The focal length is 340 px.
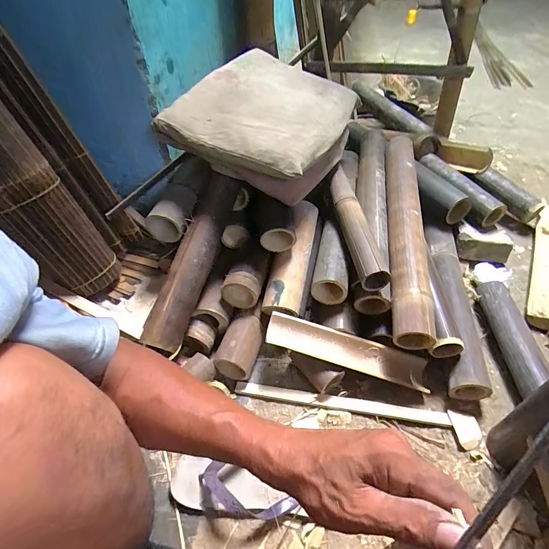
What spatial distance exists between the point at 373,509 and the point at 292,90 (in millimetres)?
719

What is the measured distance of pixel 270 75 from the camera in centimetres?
73.0

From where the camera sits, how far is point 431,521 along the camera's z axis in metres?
0.202

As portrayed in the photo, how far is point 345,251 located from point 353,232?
0.129ft

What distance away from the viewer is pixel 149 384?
0.319m

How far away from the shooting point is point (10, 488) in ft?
0.450

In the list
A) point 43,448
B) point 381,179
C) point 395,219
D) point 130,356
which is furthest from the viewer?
point 381,179

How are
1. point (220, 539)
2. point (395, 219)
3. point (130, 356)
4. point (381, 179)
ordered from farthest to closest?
point (381, 179)
point (395, 219)
point (220, 539)
point (130, 356)

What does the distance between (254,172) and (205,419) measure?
1.503ft

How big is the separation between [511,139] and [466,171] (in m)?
0.546

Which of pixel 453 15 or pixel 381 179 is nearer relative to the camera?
pixel 381 179

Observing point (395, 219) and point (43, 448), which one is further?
point (395, 219)

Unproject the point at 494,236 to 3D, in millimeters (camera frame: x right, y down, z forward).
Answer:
(504, -88, 784)

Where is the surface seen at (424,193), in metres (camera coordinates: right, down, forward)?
(0.368, -0.199, 0.840)

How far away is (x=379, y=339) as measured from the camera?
64.4cm

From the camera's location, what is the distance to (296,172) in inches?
21.97

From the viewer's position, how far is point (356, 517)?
0.216 metres

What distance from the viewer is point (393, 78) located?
1.160 m

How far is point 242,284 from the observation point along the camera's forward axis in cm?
63.9

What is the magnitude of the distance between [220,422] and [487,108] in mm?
1626

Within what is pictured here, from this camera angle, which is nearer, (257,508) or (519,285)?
(257,508)

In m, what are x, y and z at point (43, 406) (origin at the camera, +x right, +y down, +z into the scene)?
(-0.102, 0.058, 0.151)

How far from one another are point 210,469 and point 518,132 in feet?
4.742
